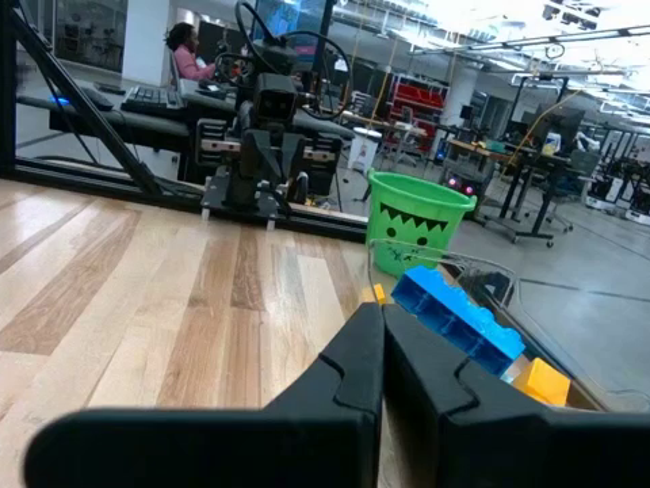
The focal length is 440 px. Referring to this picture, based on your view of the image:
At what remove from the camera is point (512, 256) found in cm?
437.3

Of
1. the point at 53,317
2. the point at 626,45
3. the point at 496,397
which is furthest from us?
the point at 626,45

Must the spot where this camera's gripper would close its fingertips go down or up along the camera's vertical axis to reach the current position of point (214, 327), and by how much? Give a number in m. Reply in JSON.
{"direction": "down", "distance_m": 0.064}

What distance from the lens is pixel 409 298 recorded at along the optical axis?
0.435 metres

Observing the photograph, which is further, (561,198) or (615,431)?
(561,198)

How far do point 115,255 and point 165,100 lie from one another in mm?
720

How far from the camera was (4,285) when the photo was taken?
0.423 metres

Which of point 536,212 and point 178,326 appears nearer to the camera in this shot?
point 178,326

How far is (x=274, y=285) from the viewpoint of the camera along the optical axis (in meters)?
0.560

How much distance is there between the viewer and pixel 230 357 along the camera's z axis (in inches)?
15.76

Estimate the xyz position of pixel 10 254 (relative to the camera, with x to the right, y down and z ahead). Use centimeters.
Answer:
(-33.7, 1.1, 47.7)

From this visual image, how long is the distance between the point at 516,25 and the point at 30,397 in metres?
6.584

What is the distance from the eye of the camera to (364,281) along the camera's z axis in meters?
0.638

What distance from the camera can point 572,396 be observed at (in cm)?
45.0

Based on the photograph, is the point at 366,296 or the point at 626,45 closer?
the point at 366,296

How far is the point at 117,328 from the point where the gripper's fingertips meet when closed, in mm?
360

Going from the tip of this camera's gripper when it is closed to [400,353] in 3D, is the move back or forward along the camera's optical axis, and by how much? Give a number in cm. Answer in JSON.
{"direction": "back", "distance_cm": 2.8}

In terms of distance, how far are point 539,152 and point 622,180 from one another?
1810 mm

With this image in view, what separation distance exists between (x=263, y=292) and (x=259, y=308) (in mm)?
39

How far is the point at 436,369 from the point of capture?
70 millimetres

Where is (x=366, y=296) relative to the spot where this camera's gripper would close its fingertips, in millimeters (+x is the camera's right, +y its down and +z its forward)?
(42, 51, 484)

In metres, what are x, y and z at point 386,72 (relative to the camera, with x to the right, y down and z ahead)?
(0.738, -2.046, 5.217)

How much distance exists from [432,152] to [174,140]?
4763 mm

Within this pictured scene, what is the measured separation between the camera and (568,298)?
3646mm

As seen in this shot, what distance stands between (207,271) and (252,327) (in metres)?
0.127

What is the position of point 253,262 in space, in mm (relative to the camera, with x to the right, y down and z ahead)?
(-97, 25, 608)

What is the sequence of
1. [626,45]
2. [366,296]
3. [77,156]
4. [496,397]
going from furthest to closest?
[626,45] → [77,156] → [366,296] → [496,397]
